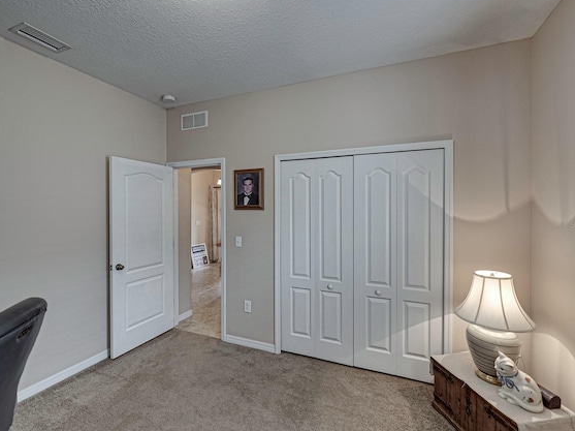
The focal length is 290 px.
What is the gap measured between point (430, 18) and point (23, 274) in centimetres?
350

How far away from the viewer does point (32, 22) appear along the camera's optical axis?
193cm

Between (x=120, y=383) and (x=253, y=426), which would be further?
(x=120, y=383)

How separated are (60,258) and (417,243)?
3.07 metres

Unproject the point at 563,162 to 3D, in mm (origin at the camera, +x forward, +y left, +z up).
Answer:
(1802, -1664, 315)

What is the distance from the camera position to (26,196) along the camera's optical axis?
2.19m

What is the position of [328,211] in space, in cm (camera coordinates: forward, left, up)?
(274, -39, 4)

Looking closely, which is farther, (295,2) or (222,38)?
(222,38)

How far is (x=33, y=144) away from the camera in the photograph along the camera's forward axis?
7.39 feet

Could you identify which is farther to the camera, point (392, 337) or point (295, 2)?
point (392, 337)

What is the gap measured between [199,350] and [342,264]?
1.74 meters

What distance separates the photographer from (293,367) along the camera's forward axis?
2.65 m

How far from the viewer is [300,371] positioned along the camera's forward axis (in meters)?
2.58

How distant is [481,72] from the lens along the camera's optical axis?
7.65 feet

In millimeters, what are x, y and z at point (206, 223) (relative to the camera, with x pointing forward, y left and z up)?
(8136, 2318, -247)

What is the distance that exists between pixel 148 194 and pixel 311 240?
187cm

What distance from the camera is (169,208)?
344 cm

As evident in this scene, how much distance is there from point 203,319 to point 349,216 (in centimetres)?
250

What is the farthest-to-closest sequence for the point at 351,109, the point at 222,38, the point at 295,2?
the point at 351,109 > the point at 222,38 > the point at 295,2

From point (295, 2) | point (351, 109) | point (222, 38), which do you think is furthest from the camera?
point (351, 109)

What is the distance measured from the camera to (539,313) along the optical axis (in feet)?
6.77

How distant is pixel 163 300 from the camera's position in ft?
10.9

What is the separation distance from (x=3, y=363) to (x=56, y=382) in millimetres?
1928
